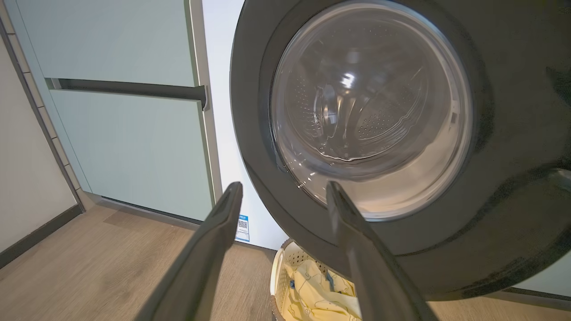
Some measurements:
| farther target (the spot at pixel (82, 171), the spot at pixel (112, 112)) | The spot at pixel (82, 171) |
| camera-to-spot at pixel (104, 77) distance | 51.5 centimetres |
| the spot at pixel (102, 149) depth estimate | 65.1 centimetres |
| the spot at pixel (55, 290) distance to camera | 58.1 centimetres |
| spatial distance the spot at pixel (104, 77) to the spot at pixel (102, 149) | 24.8 centimetres |
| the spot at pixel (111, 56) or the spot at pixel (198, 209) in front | The spot at pixel (111, 56) |
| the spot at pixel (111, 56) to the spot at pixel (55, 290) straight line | 68.0 centimetres |
